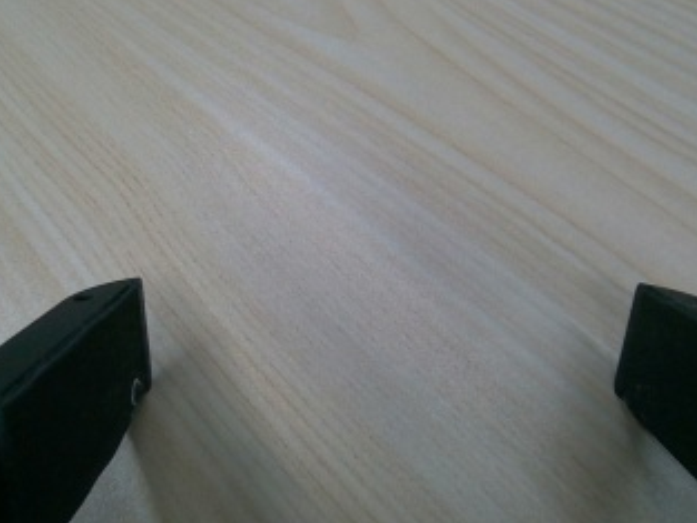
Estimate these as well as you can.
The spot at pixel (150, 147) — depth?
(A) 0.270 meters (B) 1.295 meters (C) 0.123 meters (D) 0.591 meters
(C)

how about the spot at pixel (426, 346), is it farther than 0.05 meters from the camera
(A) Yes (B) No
(A)

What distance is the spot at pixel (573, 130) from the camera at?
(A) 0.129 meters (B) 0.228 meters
(A)

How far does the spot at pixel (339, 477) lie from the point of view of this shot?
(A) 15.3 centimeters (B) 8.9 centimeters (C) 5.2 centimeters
(B)

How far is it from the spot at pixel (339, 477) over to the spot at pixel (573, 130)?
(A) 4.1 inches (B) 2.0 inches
(A)

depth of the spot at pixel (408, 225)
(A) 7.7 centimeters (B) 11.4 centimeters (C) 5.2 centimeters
(B)

